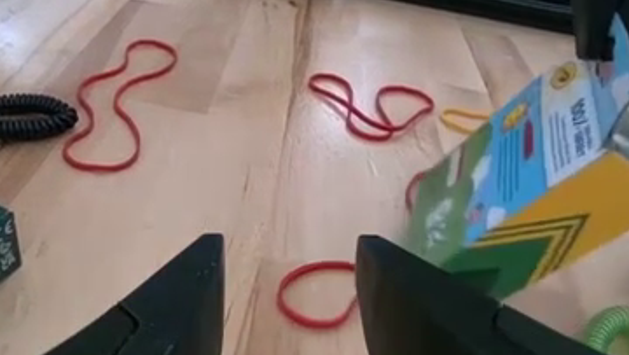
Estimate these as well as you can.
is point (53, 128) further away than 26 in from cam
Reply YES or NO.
NO
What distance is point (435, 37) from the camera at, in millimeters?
Roughly 489 mm
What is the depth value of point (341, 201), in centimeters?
Roughly 28.1 cm
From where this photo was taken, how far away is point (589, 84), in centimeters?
Roughly 19.8 cm
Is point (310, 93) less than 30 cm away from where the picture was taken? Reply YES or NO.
NO
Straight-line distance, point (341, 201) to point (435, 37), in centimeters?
Roughly 26.0 cm
